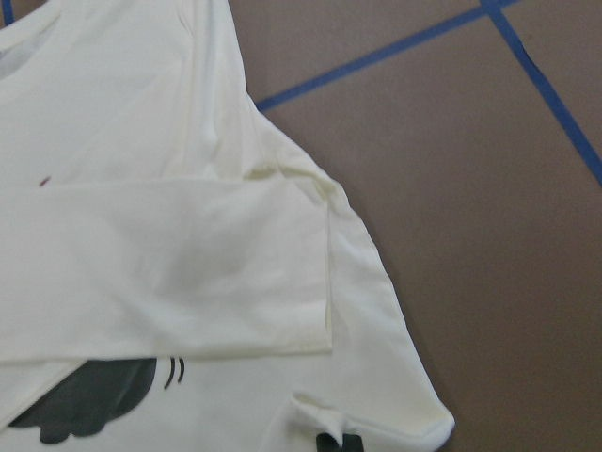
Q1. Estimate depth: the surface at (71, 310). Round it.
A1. 31 cm

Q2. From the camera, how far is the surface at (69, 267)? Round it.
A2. 32 cm

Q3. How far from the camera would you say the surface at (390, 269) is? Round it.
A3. 29 cm

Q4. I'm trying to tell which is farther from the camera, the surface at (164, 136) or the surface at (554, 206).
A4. the surface at (164, 136)

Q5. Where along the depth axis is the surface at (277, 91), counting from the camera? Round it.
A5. 35 cm

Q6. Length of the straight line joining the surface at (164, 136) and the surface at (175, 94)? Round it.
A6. 4 cm

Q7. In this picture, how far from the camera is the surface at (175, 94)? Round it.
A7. 35 cm

